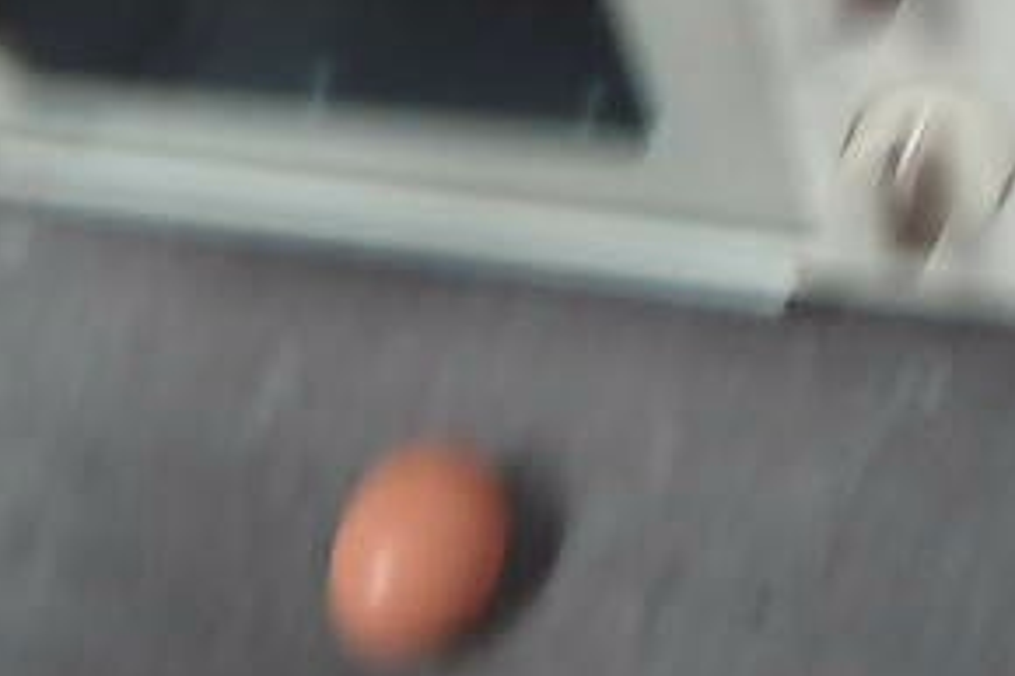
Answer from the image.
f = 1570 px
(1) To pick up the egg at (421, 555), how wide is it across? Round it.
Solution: 4 cm.
